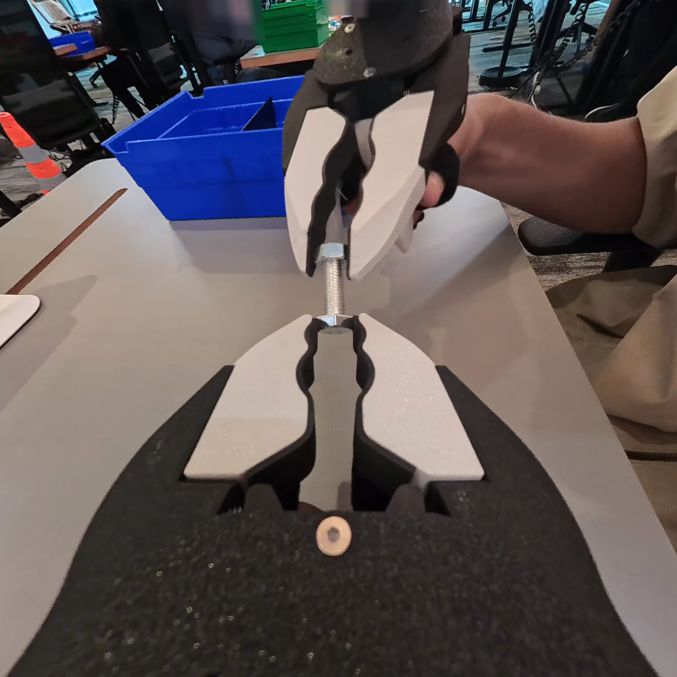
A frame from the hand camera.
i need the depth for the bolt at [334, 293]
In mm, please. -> about 129 mm
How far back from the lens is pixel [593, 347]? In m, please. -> about 0.30 m
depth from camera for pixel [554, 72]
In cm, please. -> about 247 cm
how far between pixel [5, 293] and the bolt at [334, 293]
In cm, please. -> about 46 cm
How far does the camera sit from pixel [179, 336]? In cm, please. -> about 27 cm
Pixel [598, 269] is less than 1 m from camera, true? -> no
